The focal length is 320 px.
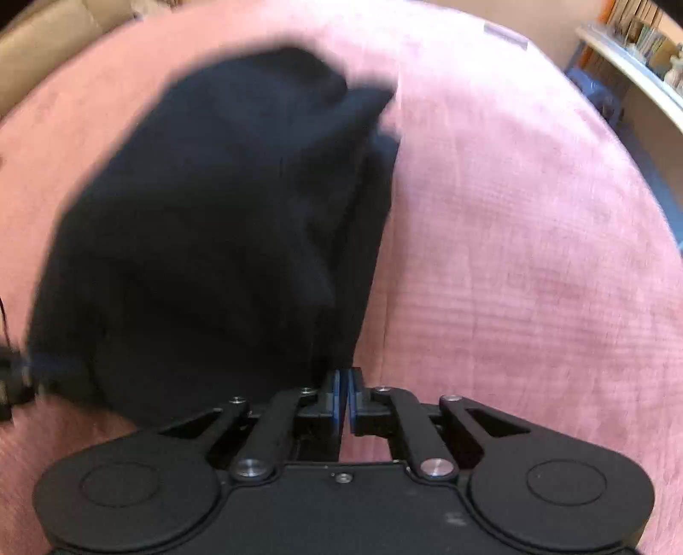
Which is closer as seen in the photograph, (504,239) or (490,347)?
(490,347)

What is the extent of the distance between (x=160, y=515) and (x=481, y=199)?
33.4 cm

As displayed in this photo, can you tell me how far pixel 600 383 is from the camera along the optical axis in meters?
0.21

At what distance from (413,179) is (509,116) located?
267 mm

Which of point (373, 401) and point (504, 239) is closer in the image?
point (373, 401)

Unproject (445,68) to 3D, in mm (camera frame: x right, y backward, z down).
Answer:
(184, -453, -419)

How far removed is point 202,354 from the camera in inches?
6.61

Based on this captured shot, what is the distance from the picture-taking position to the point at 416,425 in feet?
0.24

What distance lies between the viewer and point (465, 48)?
1.793 ft

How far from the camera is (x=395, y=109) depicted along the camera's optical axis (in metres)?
0.36

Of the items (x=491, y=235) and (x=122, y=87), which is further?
(x=122, y=87)

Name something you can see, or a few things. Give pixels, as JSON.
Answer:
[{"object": "garment", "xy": [222, 222]}]

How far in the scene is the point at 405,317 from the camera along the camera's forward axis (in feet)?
0.75

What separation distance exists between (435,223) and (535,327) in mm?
127

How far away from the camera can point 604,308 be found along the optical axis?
0.24 m

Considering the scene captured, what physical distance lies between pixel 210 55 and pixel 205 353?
2.046 ft

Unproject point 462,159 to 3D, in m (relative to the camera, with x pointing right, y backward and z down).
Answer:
(0.131, -0.317, -0.153)

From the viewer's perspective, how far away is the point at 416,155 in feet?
1.02
